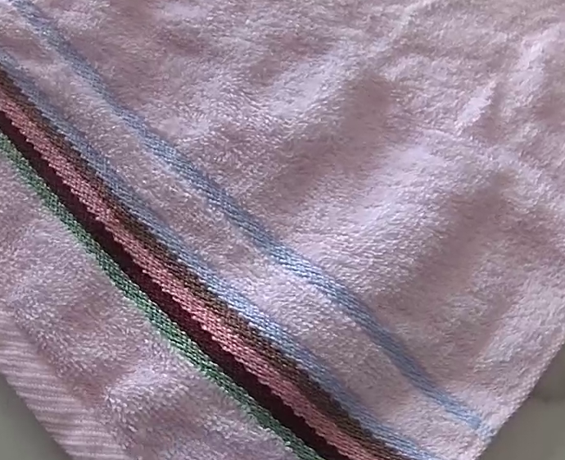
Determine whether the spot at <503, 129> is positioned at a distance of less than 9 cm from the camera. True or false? False.
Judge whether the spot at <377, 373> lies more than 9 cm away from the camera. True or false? True.
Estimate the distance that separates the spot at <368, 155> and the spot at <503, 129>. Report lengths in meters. Approx. 0.060 m.
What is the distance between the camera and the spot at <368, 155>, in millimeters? Approx. 215 mm.
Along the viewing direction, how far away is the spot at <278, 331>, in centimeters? Approx. 18.2 cm.
